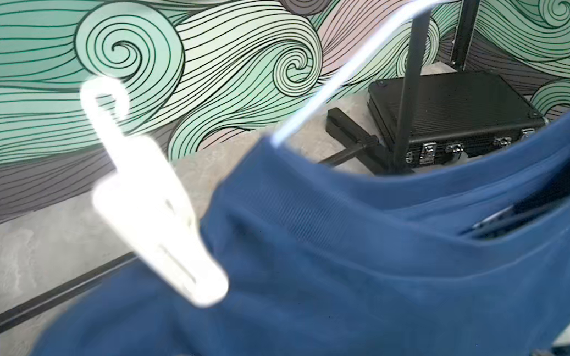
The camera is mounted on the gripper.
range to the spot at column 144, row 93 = 649 mm.
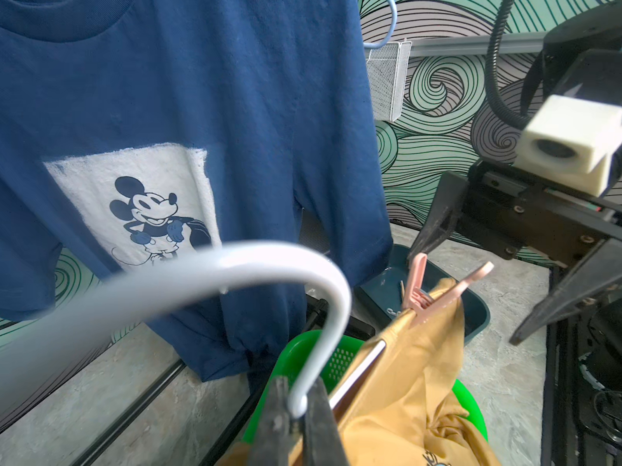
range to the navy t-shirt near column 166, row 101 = 219 mm.
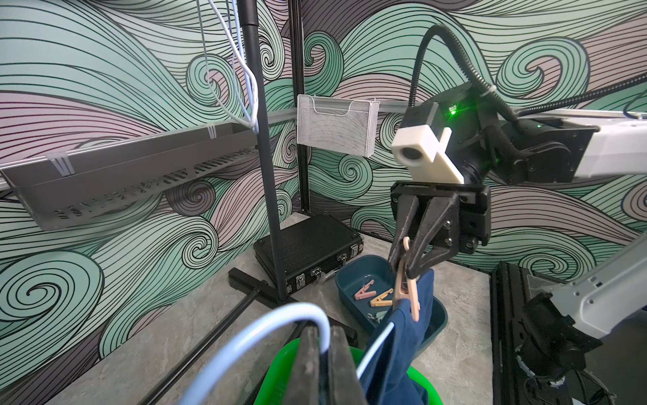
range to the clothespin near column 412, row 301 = 194 mm.
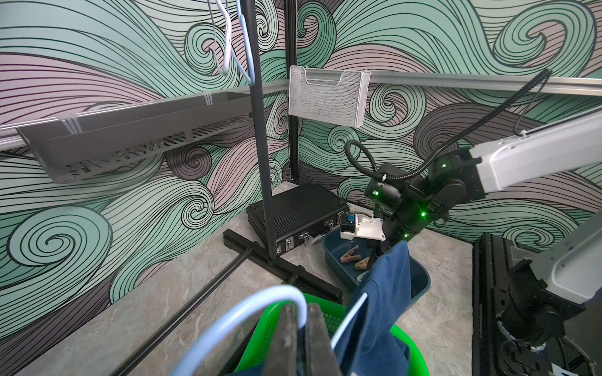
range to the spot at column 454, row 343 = 425 mm.
